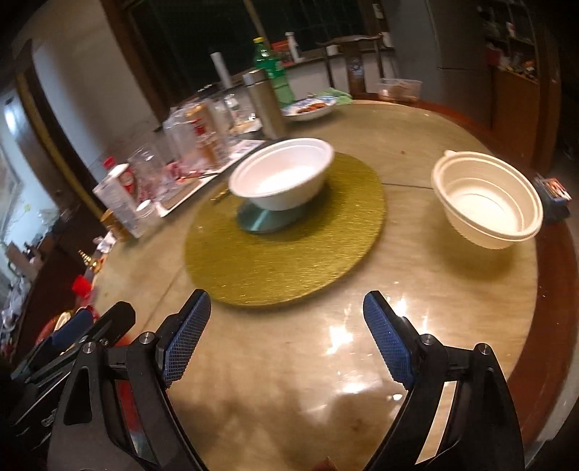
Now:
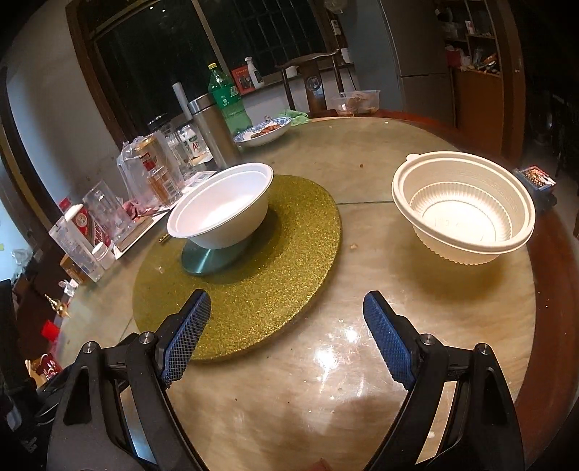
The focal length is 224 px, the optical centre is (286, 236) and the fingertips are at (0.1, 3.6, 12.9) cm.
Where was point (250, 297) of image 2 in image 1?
[307, 254]
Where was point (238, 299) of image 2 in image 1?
[296, 255]
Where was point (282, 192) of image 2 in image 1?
[334, 167]
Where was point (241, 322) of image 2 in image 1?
[300, 274]
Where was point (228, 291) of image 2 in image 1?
[285, 248]
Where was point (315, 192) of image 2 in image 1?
[363, 171]
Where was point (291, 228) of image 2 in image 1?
[343, 199]
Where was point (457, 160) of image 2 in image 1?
[487, 162]
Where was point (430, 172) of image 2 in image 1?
[464, 168]
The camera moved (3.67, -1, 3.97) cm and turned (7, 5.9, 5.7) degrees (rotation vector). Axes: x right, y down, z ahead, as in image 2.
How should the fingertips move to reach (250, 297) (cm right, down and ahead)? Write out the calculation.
Match in image 1: (307, 254)
Lens distortion: small
Corrected for the turn = (307, 254) rotated by (-7, -5.9, -5.7) degrees = (287, 281)
Shift in x = 287 - 250 = 37 px
Pixels from centre = 287 - 286 = 1 px
Depth = (focal length * move right - pixels from centre * move ahead) / shift = (224 * 3.67 - 1 * 3.97) / 37 = (822.08 - 3.97) / 37 = 818.11 / 37 = 22.1 cm
Right of the camera ≈ -3.7 cm
Down from the camera ≈ 6.2 cm
Offset = (right, down, depth) - fingertips = (-3.7, 6.2, 22.1) - (0.1, 3.6, 12.9) = (-3.8, 2.6, 9.2) cm
Would the fingertips close on that exact spot? no
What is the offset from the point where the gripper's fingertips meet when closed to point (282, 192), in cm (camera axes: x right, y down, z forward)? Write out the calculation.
Match in image 1: (334, 167)
Lens distortion: too large to triangulate
Depth by eye ≈ 33.2 cm
Right of the camera = (x - centre x) * depth / focal length = (282 - 286) * 33.2 / 224 = -0.6 cm
Down from the camera = (y - centre y) * depth / focal length = (192 - 236) * 33.2 / 224 = -6.5 cm
Offset = (right, down, depth) - fingertips = (-0.6, -6.5, 33.2) - (0.1, 3.6, 12.9) = (-0.7, -10.1, 20.3) cm
Would the fingertips close on that exact spot? no
